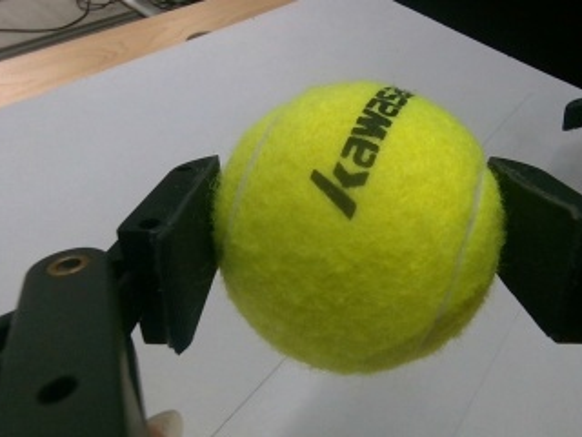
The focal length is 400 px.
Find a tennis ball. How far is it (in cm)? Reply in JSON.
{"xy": [357, 213], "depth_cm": 7.8}
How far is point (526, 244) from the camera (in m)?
0.09
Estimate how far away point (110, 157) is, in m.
0.29
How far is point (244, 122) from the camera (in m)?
0.34
